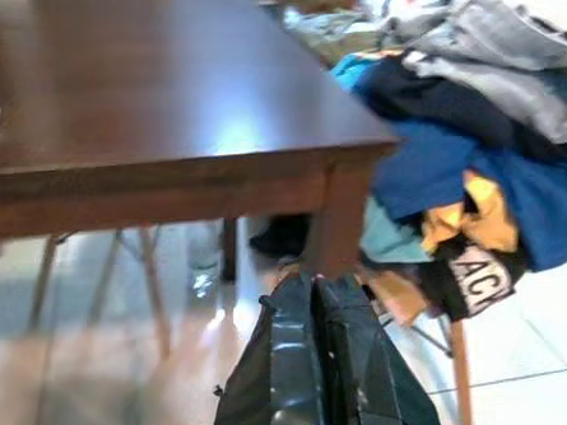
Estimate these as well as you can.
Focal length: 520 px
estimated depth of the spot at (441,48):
68 centimetres.
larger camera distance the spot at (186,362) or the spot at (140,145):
The spot at (186,362).
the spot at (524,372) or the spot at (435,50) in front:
The spot at (435,50).
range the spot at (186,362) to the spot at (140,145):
81 centimetres.
